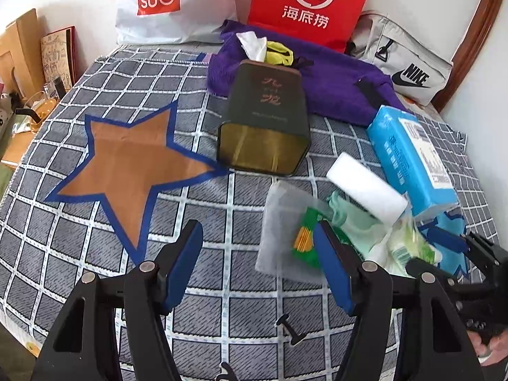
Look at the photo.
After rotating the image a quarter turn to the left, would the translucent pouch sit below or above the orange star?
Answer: above
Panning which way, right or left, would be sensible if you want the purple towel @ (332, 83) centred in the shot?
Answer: right
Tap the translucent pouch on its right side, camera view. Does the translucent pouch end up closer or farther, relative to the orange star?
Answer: closer
